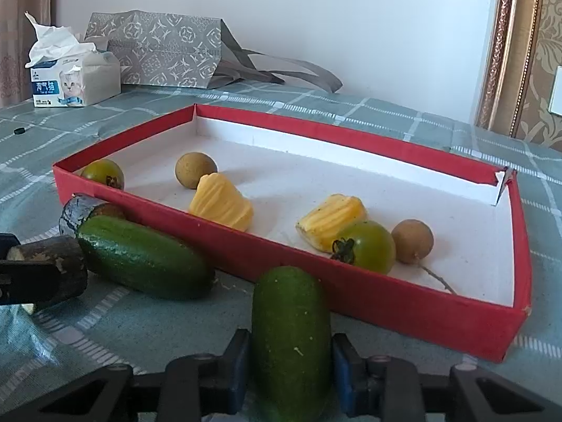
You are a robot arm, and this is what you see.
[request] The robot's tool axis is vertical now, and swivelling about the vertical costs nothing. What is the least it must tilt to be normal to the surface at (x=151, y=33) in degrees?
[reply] 76
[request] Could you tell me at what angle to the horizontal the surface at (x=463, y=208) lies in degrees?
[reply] 3
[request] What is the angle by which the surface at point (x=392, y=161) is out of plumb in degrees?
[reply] 22
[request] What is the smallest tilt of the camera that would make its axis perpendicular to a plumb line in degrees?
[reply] 30
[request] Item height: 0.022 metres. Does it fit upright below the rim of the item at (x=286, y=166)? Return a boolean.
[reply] True
